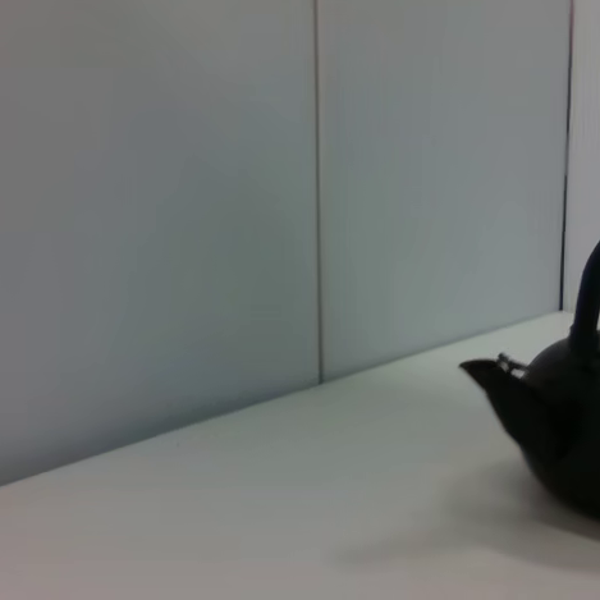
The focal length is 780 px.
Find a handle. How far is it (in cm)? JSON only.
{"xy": [584, 340], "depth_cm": 39.6}
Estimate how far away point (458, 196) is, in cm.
74.3
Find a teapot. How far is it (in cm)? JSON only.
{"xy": [572, 407], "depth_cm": 38.5}
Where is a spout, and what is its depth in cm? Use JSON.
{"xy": [526, 415], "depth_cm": 38.2}
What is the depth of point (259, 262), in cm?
59.4
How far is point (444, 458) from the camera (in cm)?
49.0
